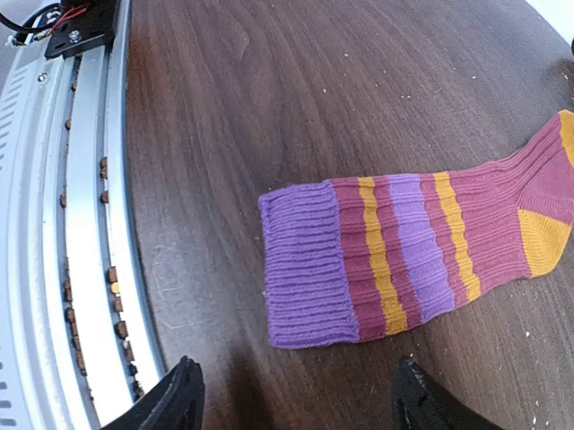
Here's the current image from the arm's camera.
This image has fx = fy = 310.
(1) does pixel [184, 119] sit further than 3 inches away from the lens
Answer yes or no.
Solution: Yes.
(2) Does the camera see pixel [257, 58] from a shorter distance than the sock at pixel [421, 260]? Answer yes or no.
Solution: No.
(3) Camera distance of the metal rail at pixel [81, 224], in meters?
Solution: 0.143 meters.
